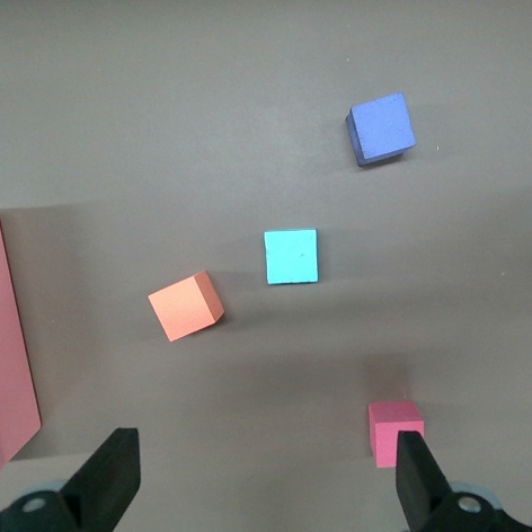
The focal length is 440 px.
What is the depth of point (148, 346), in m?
0.573
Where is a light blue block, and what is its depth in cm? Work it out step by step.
Pixel: (290, 248)
Opposite edges: (290, 230), (292, 281)
Size in the image = sqrt((292 - 290)^2 + (281 - 230)^2) = 51 px
Real size ≈ 5.8 cm
Distance = focal length * real size / size in the image = 440 * 5.8 / 51 = 50.0 cm
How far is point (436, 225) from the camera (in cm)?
54.7
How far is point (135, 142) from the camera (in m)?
0.536
